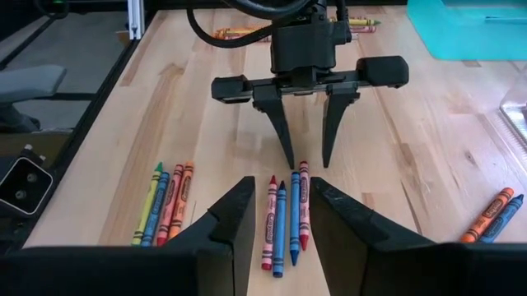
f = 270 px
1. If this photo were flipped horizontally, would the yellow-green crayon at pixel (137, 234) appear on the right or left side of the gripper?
right
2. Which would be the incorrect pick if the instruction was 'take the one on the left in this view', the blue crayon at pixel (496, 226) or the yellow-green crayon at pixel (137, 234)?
the blue crayon
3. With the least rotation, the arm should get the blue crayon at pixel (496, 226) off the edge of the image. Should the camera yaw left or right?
left
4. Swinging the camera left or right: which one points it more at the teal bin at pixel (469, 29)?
right
